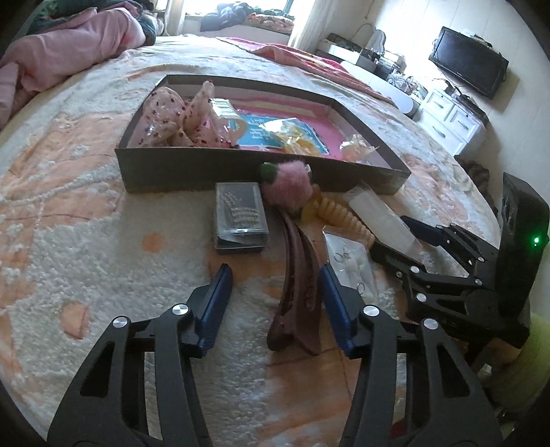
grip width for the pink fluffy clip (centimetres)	3.5
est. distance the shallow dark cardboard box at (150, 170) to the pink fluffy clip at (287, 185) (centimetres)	9.7
